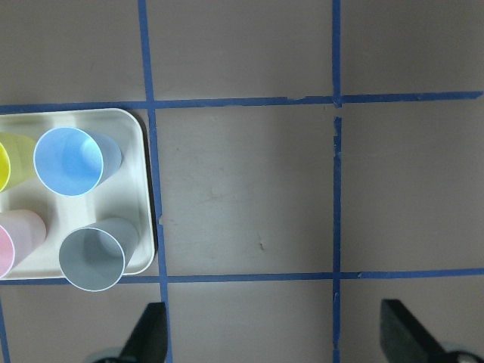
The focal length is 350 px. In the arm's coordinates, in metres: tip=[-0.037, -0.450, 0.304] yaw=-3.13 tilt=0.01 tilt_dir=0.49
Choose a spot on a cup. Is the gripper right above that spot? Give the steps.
Cup: pixel (74, 159)
Going straight down, the gripper lands at: (257, 198)
Gap right in the picture: about -0.230 m
Gap up in the picture: about 0.060 m
Picture right, in the arm's axes = (cos(yaw), sin(yaw)) = (cos(-3.13), sin(-3.13)) = (-1.000, -0.012)
Picture up, in the arm's axes = (-sin(yaw), cos(yaw)) = (0.012, -1.000)
Move = gap right * picture right + gap up * picture up = -0.230 * (-1.000, -0.012) + 0.060 * (0.012, -1.000) = (0.231, -0.057) m
New position = tip + move = (-0.037, -0.450) + (0.231, -0.057) = (0.194, -0.507) m
Distance to move = sqrt(0.231^2 + (-0.057)^2) = 0.238 m
Lined up (within 0.02 m)? 0.238 >= 0.02, so no
